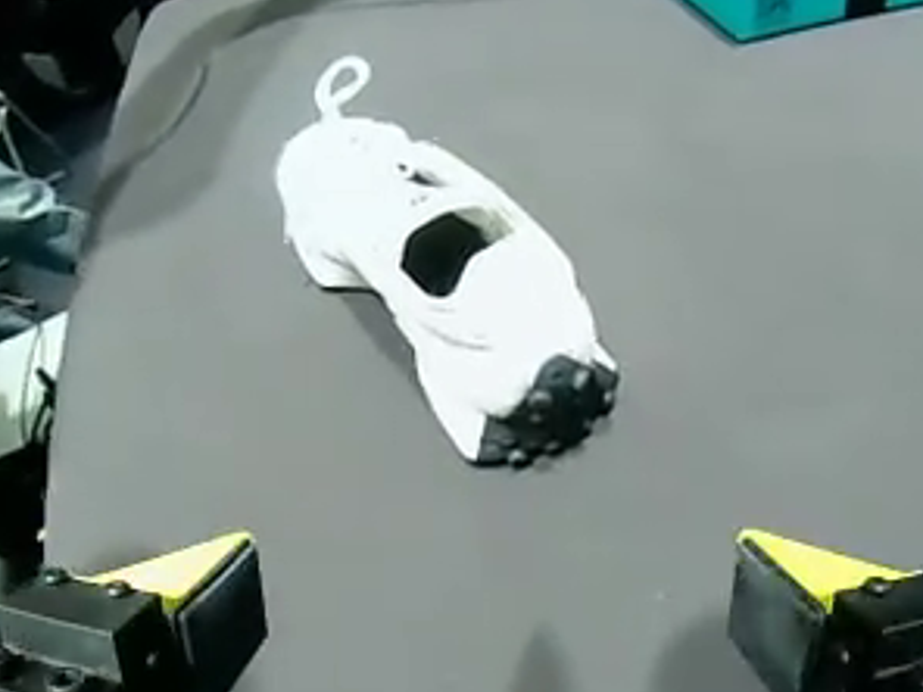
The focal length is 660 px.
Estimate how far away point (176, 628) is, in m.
0.082
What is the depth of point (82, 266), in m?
0.504
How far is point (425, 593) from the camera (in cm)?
29.6
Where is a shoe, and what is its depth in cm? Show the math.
Pixel: (391, 216)
Edges: (390, 310), (516, 202)
Size in pixels = √((516 - 390)² + (310 - 202)²) = 166 px
Physical size ≈ 7.9 cm
Distance = focal length × physical size / size in pixels = 660 × 7.9 / 166 = 31.4 cm
